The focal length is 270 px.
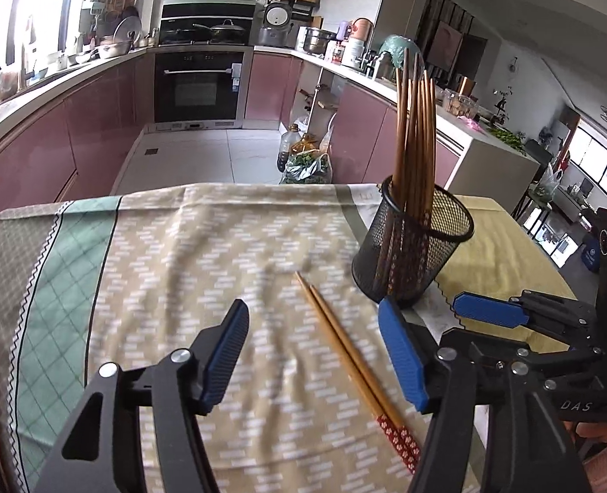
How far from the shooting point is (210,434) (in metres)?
0.13

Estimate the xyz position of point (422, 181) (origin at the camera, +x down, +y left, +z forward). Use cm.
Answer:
(-5.9, -11.0, 22.4)

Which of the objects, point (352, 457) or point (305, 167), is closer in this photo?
point (352, 457)

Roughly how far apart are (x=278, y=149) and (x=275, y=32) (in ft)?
3.72

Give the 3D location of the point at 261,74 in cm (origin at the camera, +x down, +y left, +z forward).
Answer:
(-145.9, 37.5, 190.2)

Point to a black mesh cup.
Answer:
(414,250)

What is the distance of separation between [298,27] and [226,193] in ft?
8.94

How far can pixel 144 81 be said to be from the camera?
5.130 ft

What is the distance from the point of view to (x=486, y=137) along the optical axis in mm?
679

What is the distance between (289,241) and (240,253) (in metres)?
0.05

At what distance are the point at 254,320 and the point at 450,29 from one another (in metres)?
4.15

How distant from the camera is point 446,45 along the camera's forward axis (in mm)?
2454

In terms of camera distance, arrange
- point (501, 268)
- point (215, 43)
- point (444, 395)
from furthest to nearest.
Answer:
point (215, 43), point (501, 268), point (444, 395)

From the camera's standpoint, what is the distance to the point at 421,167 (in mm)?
220

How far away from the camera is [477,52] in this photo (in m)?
2.66

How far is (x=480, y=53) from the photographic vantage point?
2.66 metres

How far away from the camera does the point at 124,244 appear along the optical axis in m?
0.23

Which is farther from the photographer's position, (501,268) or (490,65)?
(490,65)
